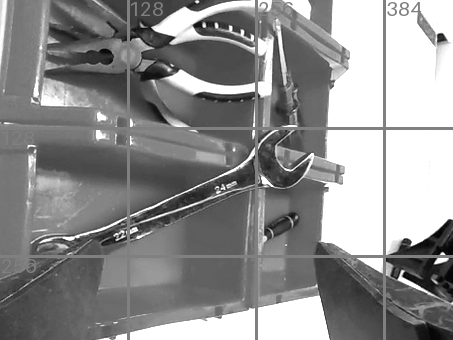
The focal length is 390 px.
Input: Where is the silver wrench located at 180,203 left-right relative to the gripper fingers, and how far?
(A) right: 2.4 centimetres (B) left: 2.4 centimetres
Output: B
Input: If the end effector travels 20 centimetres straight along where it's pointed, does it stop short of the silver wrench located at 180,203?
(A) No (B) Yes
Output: A
